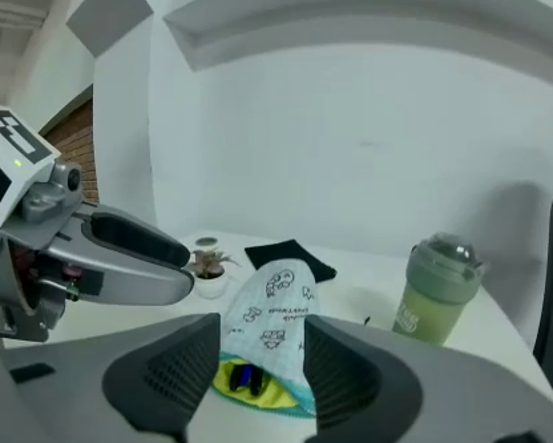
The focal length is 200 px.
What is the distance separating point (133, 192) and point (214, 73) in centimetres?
48.7

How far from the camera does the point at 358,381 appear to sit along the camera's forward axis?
0.064 meters

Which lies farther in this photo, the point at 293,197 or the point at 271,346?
the point at 293,197

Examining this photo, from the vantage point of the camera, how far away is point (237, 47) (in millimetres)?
522

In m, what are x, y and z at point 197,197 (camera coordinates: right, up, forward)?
(-0.298, 0.090, 0.720)

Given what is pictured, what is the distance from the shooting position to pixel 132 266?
4.03 inches

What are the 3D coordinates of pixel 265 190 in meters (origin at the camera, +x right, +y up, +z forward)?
(-0.035, 0.096, 0.622)

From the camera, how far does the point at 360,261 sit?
479 millimetres

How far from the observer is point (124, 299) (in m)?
0.099

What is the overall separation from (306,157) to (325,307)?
1.339 feet

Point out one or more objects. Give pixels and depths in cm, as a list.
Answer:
- pouch (274, 314): 20.7 cm

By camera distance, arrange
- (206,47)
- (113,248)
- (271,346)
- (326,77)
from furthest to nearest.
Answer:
1. (206,47)
2. (326,77)
3. (271,346)
4. (113,248)

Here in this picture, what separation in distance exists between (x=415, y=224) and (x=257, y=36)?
74.2 centimetres

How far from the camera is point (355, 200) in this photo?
1.785ft

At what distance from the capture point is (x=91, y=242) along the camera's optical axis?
0.094 meters

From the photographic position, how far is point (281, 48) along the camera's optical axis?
0.489 meters

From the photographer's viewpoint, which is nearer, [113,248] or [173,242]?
[113,248]

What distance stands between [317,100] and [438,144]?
352 mm
